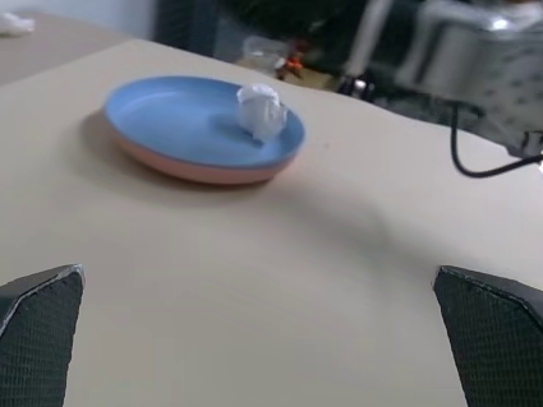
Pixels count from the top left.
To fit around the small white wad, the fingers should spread 5.7 centimeters.
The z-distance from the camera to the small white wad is 49.6 centimeters.
